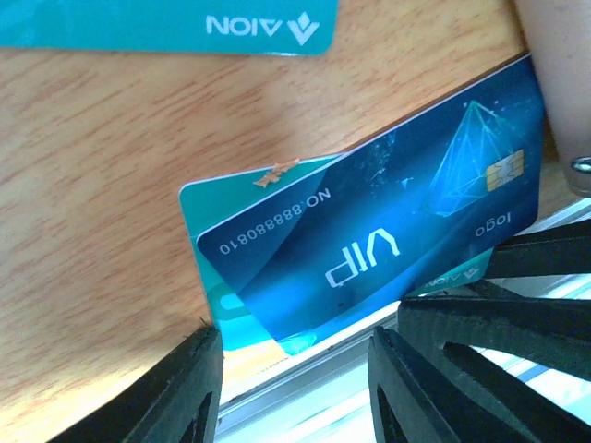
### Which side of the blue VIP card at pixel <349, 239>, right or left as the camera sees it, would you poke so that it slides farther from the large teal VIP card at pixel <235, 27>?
Left.

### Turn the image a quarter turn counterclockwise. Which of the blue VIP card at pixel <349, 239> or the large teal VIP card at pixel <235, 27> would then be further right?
The blue VIP card.

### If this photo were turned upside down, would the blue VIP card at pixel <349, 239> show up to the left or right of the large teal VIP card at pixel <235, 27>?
Left.

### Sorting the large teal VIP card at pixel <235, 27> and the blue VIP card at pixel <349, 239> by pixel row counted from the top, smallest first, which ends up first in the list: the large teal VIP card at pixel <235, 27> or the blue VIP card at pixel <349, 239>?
The large teal VIP card.

